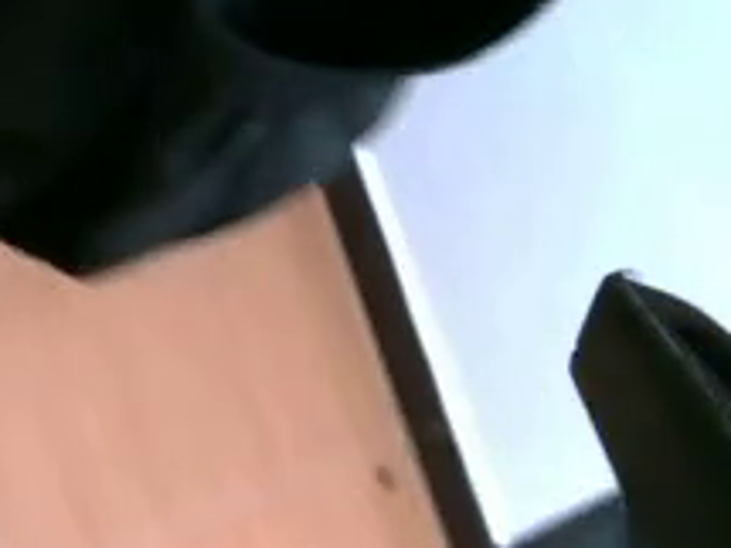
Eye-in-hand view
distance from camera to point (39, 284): 1.48 m
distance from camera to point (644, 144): 1.66 m
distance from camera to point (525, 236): 1.80 m
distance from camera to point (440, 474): 1.91 m
